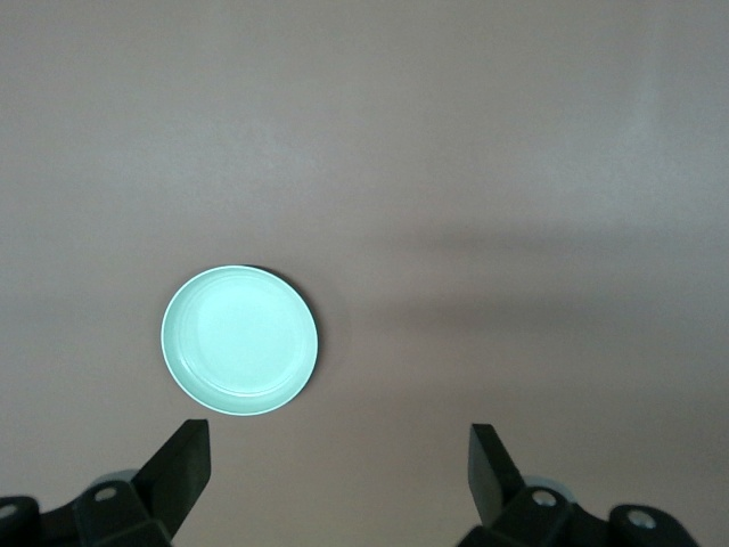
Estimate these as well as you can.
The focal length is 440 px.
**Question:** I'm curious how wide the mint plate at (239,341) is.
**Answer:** Something like 19.9 centimetres.

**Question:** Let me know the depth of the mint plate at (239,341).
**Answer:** Around 58.3 centimetres.

